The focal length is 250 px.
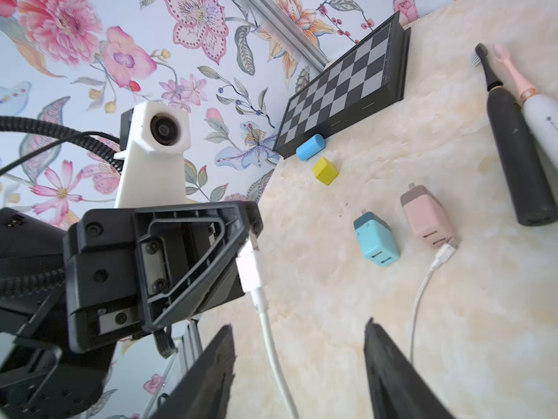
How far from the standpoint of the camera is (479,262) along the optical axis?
0.204m

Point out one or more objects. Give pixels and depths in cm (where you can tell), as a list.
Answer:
- charging cable (248, 268)
- cyan adapter (375, 238): 25.7 cm
- pink adapter (425, 216): 21.9 cm
- blue cylinder (310, 147): 48.6 cm
- yellow cube (324, 171): 41.1 cm

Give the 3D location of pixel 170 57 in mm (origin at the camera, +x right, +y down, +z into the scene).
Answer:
(-237, -317, 570)

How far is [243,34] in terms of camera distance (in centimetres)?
61.7

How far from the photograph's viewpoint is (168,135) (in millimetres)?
182

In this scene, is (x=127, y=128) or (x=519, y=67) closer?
(x=127, y=128)

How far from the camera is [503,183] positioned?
0.210 meters

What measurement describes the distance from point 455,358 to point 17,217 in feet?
1.097

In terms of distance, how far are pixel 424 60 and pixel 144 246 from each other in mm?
428

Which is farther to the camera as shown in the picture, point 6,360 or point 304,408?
point 304,408

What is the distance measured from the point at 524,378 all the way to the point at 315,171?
1.087 feet

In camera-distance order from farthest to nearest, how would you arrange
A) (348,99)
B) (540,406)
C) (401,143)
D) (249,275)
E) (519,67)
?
(348,99) > (401,143) > (519,67) > (540,406) > (249,275)

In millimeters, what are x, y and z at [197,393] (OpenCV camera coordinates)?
(-20, 44, 69)

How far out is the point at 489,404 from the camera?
16.9cm

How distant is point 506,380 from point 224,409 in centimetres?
19.9

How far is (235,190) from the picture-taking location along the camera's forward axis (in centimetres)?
68.7

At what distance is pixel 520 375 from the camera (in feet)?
0.528

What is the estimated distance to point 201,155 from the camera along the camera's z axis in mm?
637
